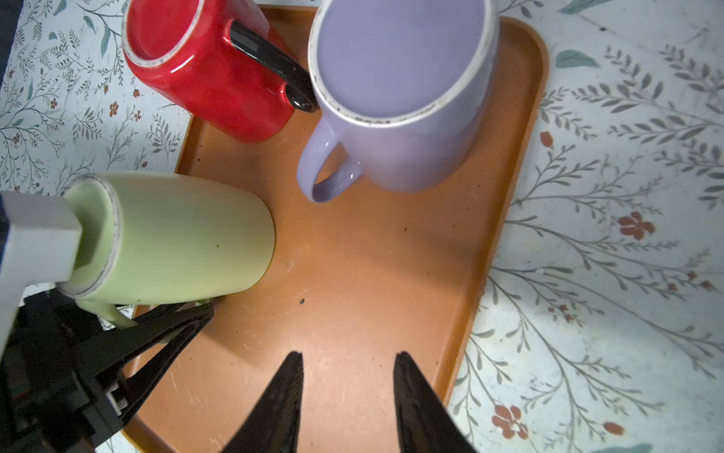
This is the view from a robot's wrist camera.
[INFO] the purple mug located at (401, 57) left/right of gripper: right
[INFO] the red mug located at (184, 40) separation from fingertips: 0.17 m
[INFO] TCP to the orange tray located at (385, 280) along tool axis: 0.08 m
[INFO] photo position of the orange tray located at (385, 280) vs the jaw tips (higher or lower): higher
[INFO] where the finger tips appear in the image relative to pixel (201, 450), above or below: above
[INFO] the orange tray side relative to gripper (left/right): right
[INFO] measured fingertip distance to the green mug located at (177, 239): 0.11 m
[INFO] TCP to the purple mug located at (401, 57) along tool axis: 0.06 m
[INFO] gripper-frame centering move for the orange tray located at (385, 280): right by 0.03 m, down by 0.03 m
